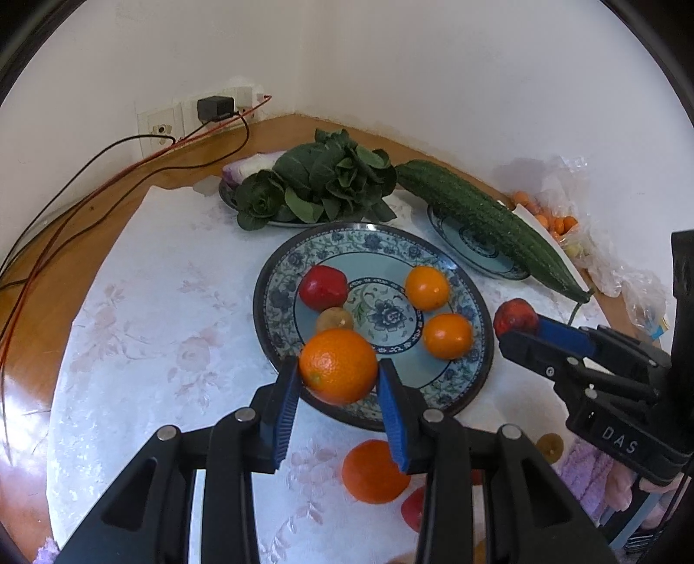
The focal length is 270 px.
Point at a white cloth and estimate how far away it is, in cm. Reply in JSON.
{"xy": [162, 345], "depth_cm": 15.0}
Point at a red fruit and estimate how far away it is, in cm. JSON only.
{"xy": [324, 288], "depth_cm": 16.4}
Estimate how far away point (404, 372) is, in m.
0.163
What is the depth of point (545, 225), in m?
0.343
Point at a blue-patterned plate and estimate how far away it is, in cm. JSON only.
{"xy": [482, 257], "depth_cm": 26.3}
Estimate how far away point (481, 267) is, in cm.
23.9
